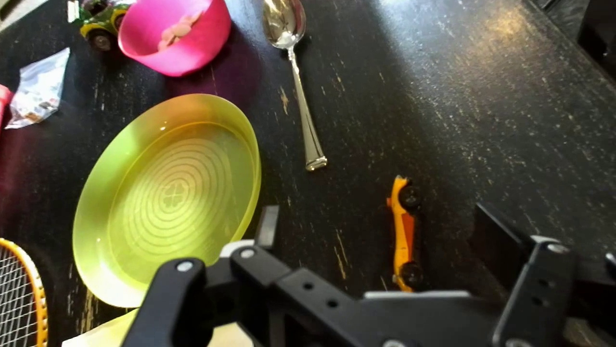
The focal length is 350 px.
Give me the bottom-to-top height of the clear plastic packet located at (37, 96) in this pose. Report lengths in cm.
1.6
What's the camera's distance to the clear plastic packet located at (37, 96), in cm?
46.4
